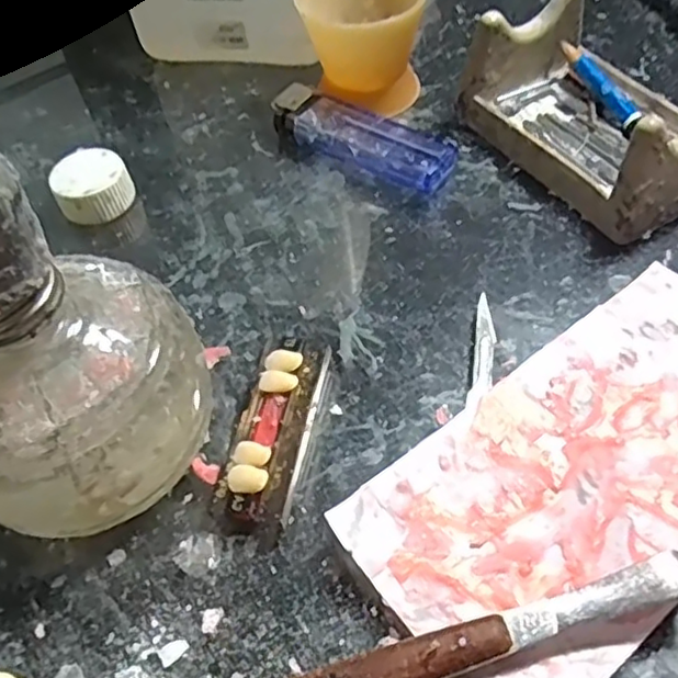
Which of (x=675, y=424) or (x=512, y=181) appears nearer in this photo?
(x=675, y=424)

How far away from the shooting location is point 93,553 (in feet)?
0.66

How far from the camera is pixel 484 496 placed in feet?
0.64

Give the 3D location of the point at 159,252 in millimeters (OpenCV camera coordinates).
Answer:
(-67, -32, 270)

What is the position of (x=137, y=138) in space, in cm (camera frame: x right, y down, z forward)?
(-8.7, -8.7, 31.3)

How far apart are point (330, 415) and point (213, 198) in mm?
114

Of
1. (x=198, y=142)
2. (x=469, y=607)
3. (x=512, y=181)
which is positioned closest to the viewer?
(x=469, y=607)

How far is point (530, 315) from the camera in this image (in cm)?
23.8

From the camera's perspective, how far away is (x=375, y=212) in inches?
10.71

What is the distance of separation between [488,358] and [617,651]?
0.297ft

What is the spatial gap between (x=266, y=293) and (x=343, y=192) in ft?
0.19

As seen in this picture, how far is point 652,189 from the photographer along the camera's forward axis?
0.24m

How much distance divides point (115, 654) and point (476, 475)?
106 mm

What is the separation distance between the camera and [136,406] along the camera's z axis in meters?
0.18

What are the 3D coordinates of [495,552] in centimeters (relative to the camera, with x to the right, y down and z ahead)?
(4.1, 5.6, 18.6)

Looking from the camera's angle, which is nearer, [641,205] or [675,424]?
[675,424]

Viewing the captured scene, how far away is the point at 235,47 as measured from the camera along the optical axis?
1.063ft

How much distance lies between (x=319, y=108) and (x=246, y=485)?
167 millimetres

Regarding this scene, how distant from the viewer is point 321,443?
0.21 metres

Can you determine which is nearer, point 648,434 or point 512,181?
point 648,434

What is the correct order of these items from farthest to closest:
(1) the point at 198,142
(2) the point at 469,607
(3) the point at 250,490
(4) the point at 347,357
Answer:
(1) the point at 198,142 > (4) the point at 347,357 > (3) the point at 250,490 > (2) the point at 469,607

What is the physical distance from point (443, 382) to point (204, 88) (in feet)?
0.63

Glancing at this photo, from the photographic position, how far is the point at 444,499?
0.640 ft
